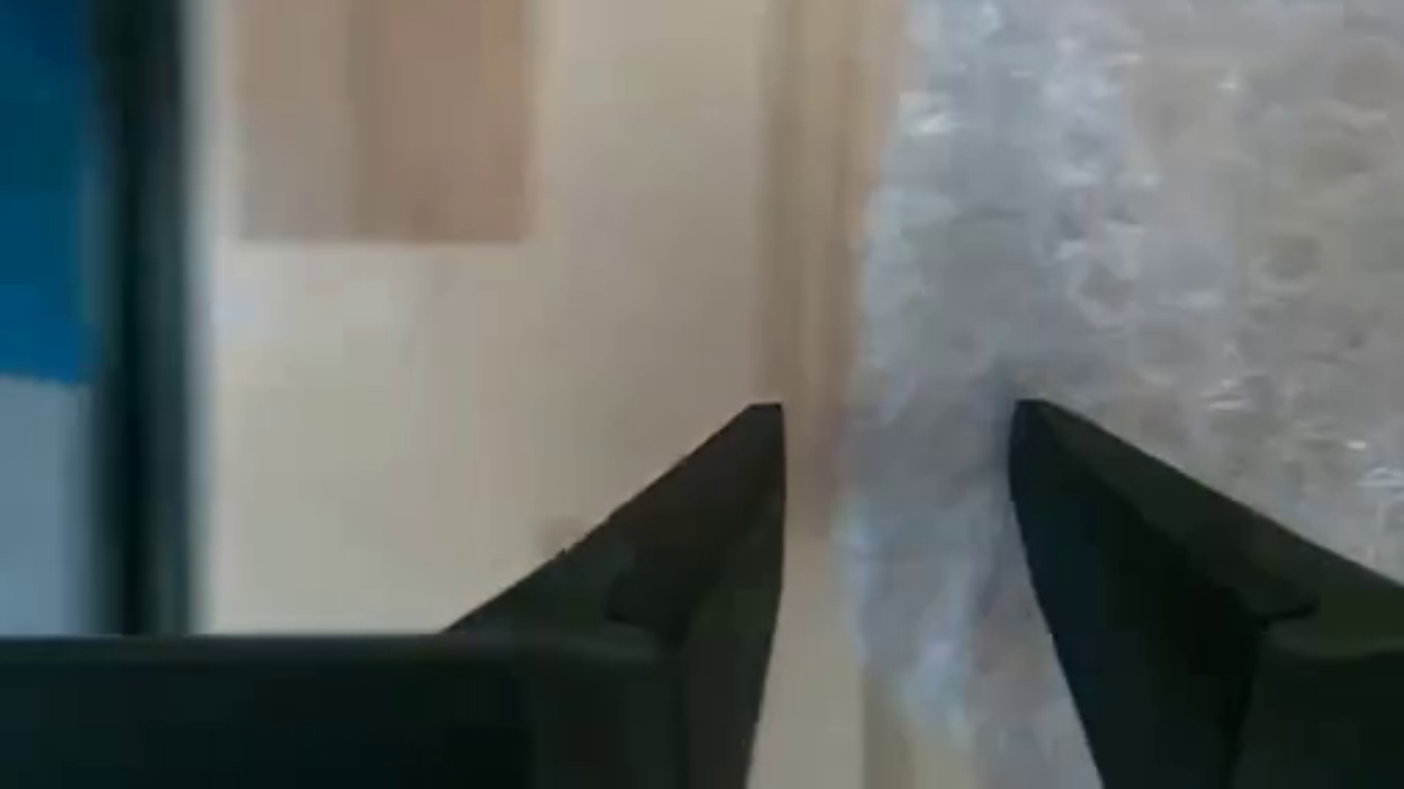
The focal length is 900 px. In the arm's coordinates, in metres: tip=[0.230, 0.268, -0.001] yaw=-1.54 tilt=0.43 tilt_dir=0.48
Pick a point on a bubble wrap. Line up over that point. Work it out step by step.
Bubble wrap: pixel (1294, 203)
Going straight down, the gripper lands at: (914, 447)
Offset right in the image ~ 0.044 m
Offset up in the image ~ 0.029 m
Image right, in the arm's axes = (cos(yaw), sin(yaw)) = (cos(-1.54), sin(-1.54)) = (0.031, -1.000)
Image up, in the arm's axes = (-sin(yaw), cos(yaw)) = (1.000, 0.031)
Move = offset right * image right + offset up * image up = 0.044 * (0.031, -1.000) + 0.029 * (1.000, 0.031) = (0.030, -0.043) m
New position = tip + move = (0.230, 0.268) + (0.030, -0.043) = (0.260, 0.225) m
Distance to move = sqrt(0.030**2 + (-0.043)**2) = 0.052 m
Lined up before moving (within 0.02 m)? 0.052 >= 0.02, so no
